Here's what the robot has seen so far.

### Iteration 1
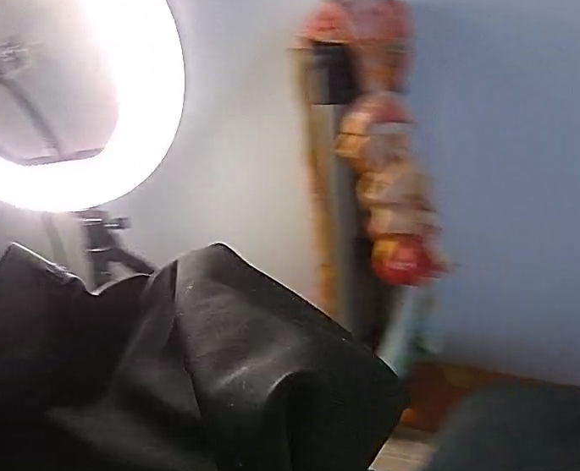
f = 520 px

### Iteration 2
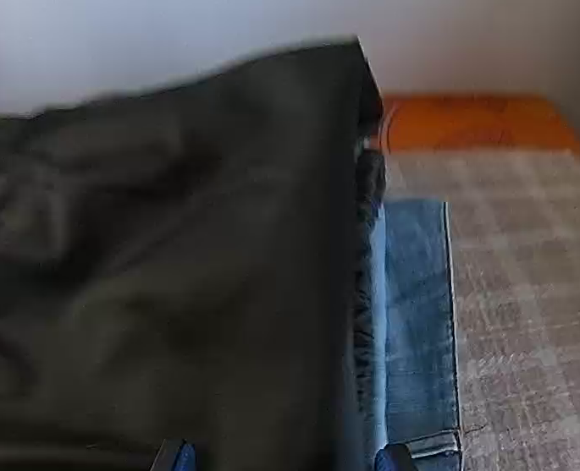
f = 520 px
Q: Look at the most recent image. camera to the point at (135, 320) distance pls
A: 6.2 in
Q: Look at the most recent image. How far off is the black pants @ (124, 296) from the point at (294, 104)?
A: 3.4 in
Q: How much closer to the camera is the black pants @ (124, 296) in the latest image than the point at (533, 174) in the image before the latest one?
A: 6.5 in
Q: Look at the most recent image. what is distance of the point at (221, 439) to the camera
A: 4.9 in
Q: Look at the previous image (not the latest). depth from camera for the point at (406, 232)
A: 12.9 in
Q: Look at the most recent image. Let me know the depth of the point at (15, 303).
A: 7.3 in
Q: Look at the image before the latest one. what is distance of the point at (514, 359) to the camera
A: 16.1 in
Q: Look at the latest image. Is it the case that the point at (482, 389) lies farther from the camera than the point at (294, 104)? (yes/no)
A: yes
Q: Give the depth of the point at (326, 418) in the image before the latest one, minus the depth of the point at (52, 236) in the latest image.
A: -4.2 in
